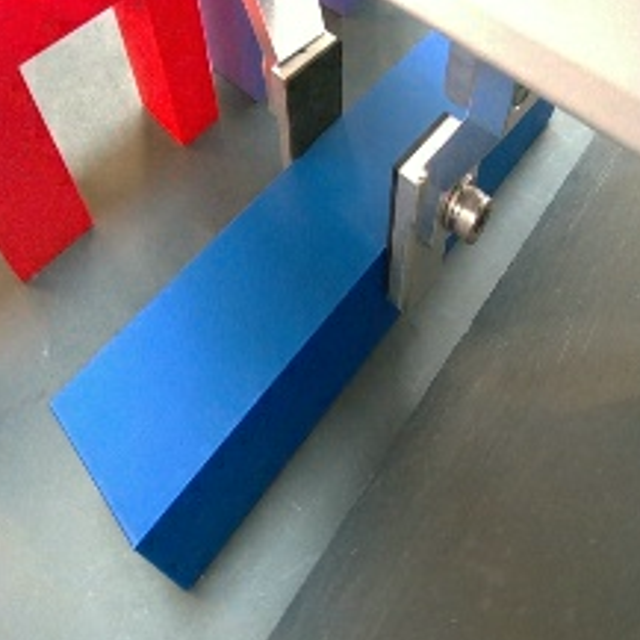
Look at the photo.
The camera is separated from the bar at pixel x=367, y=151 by 13.8 centimeters.
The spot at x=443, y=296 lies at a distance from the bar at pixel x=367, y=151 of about 5.1 centimeters.
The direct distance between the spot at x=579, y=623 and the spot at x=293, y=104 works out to 11.3 centimeters.
